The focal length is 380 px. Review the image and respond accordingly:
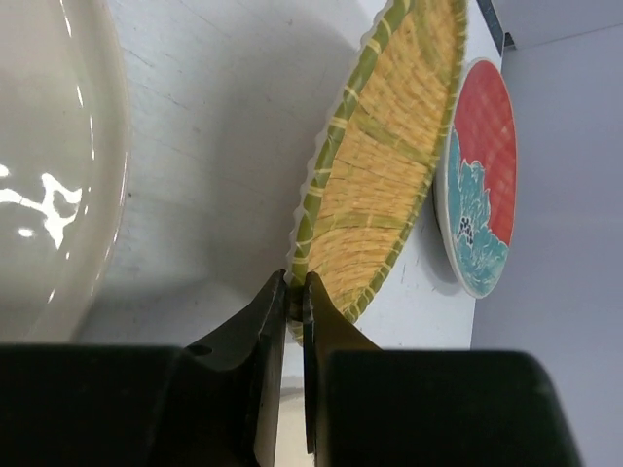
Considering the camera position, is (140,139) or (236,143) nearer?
(140,139)

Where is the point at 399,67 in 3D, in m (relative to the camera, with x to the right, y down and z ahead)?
(0.039, -0.076, 0.168)

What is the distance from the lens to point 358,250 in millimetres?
213

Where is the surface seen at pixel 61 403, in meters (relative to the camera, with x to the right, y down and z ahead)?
(-0.020, 0.013, 0.031)

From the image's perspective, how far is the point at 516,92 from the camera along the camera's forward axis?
1.669ft

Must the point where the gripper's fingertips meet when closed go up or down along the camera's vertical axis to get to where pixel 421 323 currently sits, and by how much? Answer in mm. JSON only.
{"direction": "down", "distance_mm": 54}

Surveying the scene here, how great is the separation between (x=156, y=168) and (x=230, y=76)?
53 mm

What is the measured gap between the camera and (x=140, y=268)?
134 millimetres

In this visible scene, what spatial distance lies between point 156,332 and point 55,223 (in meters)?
0.053

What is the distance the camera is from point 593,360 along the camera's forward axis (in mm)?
400

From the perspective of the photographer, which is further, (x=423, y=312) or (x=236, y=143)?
(x=423, y=312)

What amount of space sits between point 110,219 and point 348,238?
116mm

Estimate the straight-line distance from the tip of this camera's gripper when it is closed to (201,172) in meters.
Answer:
0.057

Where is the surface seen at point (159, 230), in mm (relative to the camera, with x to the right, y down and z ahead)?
(-56, -3, 138)

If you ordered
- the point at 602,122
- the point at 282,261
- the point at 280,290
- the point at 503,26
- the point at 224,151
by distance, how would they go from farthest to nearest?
the point at 503,26 → the point at 602,122 → the point at 282,261 → the point at 224,151 → the point at 280,290

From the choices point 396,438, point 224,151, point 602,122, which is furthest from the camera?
point 602,122

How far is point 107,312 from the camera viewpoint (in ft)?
0.414

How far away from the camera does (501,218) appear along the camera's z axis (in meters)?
0.424

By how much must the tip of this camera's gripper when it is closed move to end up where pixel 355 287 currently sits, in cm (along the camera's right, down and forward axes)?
(3.2, 1.1, 7.3)

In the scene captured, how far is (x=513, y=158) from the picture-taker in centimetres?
42.7

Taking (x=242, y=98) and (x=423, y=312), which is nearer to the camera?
(x=242, y=98)

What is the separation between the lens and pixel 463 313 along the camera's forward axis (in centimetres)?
40.3

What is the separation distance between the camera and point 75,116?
4.27 inches

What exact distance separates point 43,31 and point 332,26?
0.149m

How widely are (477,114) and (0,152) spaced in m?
0.371

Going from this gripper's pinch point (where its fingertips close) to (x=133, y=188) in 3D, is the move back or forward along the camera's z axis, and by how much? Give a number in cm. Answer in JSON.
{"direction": "back", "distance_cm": 1.9}

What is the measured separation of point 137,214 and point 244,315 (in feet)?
0.203
